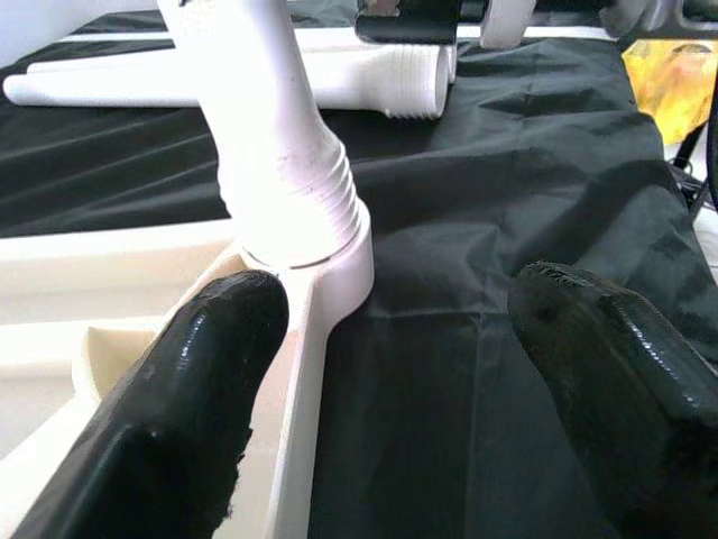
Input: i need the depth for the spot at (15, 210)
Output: 317 millimeters.
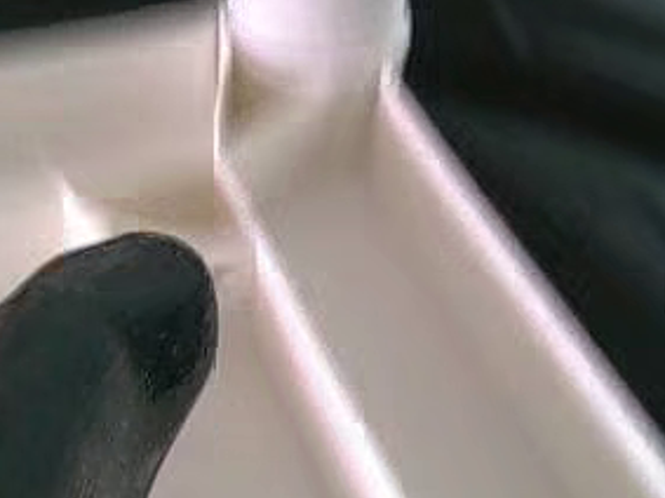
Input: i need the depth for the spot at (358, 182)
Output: 251 millimeters.
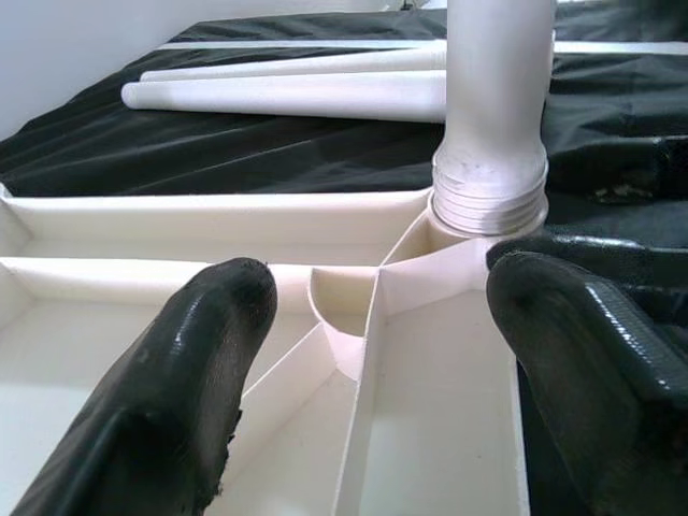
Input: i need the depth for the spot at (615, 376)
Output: 61 millimeters.
